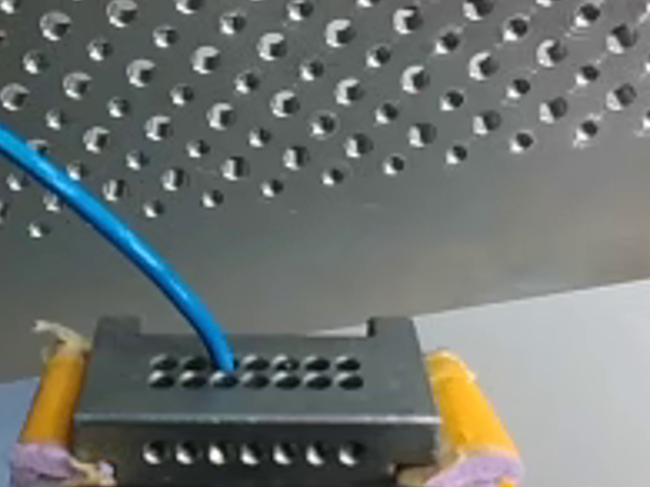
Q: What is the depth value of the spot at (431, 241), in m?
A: 0.345 m.
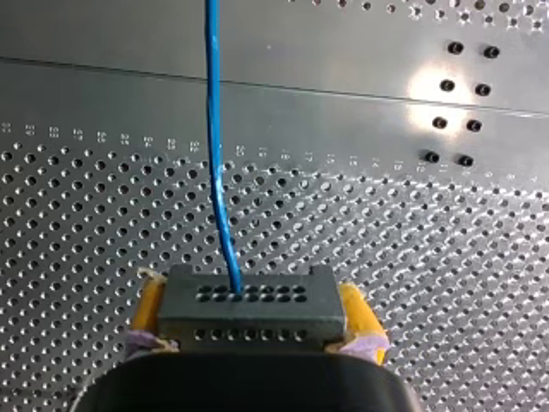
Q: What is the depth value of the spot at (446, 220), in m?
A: 0.479 m.
